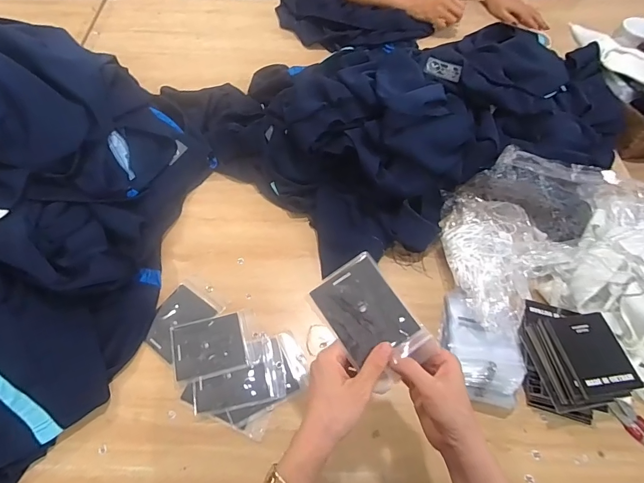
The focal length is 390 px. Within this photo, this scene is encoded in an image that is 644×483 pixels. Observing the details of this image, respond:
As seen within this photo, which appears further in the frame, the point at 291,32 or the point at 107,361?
the point at 291,32

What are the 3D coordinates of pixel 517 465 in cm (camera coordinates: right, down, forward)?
(24.2, 27.9, 52.1)

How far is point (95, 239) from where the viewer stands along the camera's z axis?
1.841ft

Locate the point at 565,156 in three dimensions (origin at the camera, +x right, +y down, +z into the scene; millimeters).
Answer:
(419, -150, 700)

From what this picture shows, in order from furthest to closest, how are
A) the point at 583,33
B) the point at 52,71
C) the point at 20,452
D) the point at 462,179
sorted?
the point at 583,33, the point at 462,179, the point at 52,71, the point at 20,452

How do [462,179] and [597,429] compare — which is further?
[462,179]

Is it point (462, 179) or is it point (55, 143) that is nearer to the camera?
point (55, 143)

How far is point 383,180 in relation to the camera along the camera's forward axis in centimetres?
62.3

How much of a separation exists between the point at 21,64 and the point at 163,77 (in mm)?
379

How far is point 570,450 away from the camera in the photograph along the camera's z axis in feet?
1.743

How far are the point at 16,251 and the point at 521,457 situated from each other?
28.33 inches

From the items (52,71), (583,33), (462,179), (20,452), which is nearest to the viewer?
(20,452)

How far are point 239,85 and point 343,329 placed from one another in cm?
66.7

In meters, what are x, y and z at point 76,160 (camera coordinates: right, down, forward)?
(-0.386, -0.127, 0.574)

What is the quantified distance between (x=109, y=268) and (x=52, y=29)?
15.52 inches

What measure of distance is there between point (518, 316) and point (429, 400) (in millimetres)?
255

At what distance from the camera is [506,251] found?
620 mm

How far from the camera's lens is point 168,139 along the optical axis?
2.310 feet

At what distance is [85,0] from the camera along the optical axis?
0.980 meters

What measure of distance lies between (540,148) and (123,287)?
727mm

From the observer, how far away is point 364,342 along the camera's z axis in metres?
0.423

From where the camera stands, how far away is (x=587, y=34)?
0.866m

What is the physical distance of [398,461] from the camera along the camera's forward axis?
517mm
